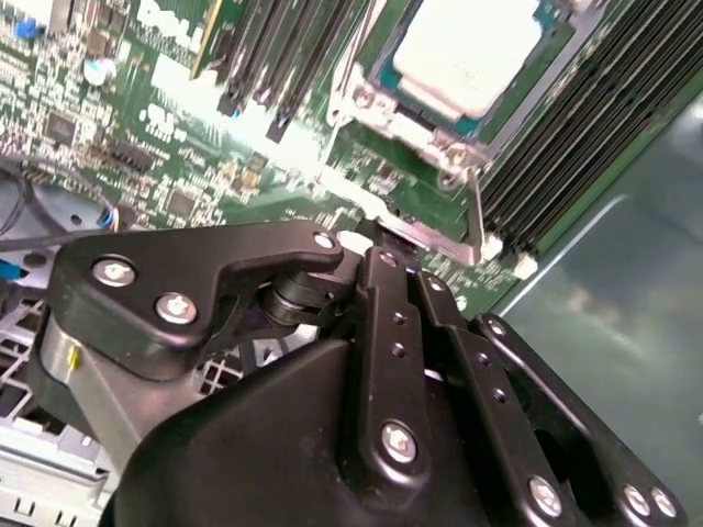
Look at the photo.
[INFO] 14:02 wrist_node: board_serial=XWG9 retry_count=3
Next: the point at (x=538, y=232) or the point at (x=423, y=281), which is closer to the camera?
the point at (x=423, y=281)
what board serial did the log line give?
XWG9
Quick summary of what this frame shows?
A black multi-fingered robot gripper is reaching over a green circuit board, with its fingertips near a metal lever beside a processor socket and rows of black slots.
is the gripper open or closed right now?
Looks mostly closed, fingertips close together
Order the point at (x=414, y=100) and the point at (x=168, y=203) by distance to the camera: which is closest?
the point at (x=414, y=100)
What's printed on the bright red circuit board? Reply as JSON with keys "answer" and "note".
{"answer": null, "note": "The circuit board is green, not red, and no printing on it is readable."}
